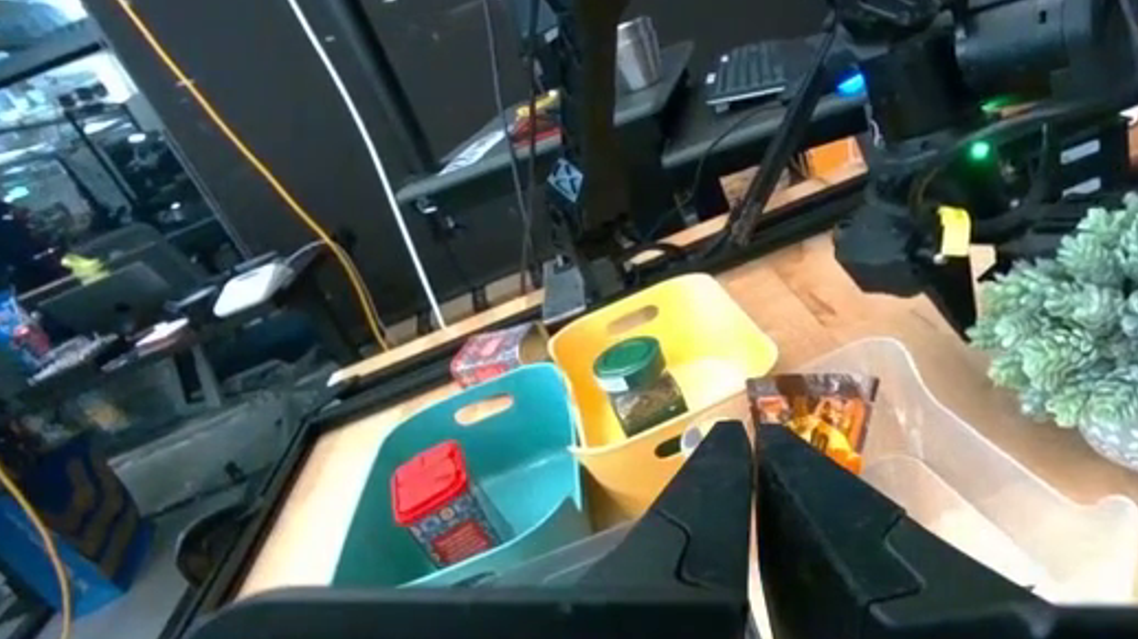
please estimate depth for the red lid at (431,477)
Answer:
~44.7 centimetres
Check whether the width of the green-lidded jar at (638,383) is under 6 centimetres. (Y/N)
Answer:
Y
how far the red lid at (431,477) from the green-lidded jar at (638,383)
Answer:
~14.5 centimetres
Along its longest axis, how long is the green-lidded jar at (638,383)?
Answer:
~5.5 centimetres
